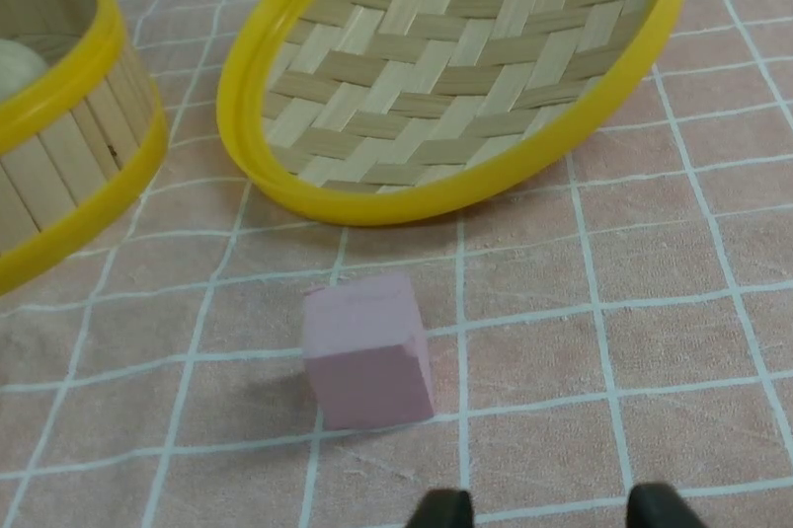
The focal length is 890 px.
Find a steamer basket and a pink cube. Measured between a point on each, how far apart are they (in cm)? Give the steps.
Steamer basket: pixel (431, 65), depth: about 42.7 cm
Pink cube: pixel (364, 343), depth: about 26.8 cm
Gap in the image plane: about 12.9 cm
Depth gap = 42.7 - 26.8 = 15.9 cm
Straight-line distance = sqrt(gap in the image plane^2 + depth gap^2) = sqrt(12.9^2 + 15.9^2) = 20.5 cm
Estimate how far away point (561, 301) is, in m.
0.320
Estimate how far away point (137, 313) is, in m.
0.347
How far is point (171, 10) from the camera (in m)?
0.567
